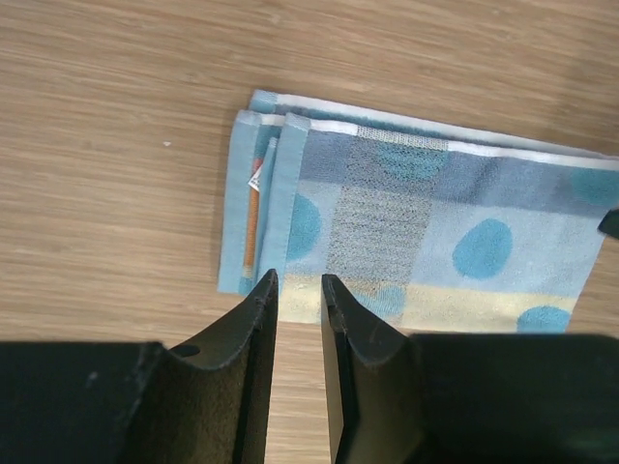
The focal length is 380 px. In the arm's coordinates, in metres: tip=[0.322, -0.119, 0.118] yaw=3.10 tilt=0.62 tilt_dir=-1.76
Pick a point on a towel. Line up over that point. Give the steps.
Towel: pixel (450, 232)
Going straight down, the gripper lands at: (288, 227)
Gap right in the picture ~ 0.106 m
Gap up in the picture ~ -0.008 m
Picture right, in the arm's axes = (cos(yaw), sin(yaw)) = (cos(3.10), sin(3.10)) = (-0.999, 0.042)
Picture up, in the arm's axes = (-sin(yaw), cos(yaw)) = (-0.042, -0.999)
Move = gap right * picture right + gap up * picture up = 0.106 * (-0.999, 0.042) + (-0.008) * (-0.042, -0.999) = (-0.106, 0.012) m
Goal = tip + move = (0.322, -0.119) + (-0.106, 0.012) = (0.216, -0.107) m
Distance to move = sqrt((-0.106)**2 + 0.012**2) = 0.107 m
Lined up before moving (within 0.02 m)? 0.107 >= 0.02, so no
